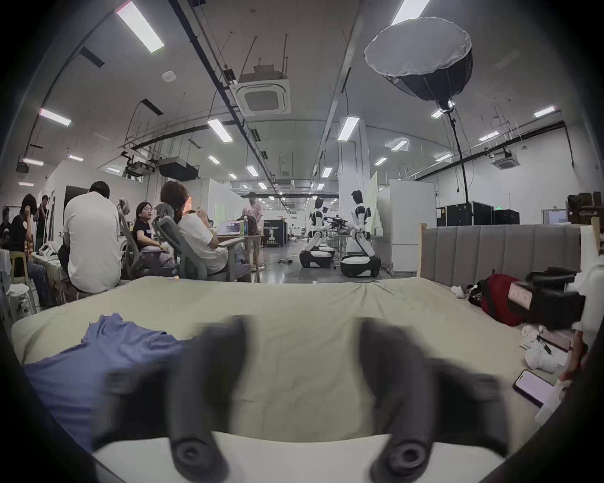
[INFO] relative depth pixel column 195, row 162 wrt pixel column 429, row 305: 17.4 ft
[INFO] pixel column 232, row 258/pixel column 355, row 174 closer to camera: Pixel column 232, row 258
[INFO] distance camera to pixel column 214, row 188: 20.1 ft
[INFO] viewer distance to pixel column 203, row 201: 19.2 ft
